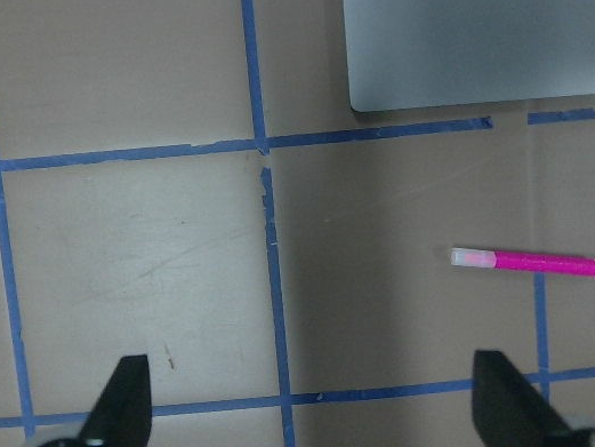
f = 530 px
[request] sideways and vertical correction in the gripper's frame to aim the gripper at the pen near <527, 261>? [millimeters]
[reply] right by 219 / down by 56
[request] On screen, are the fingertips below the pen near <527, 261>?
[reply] yes
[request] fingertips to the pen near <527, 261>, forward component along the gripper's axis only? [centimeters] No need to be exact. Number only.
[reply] 31
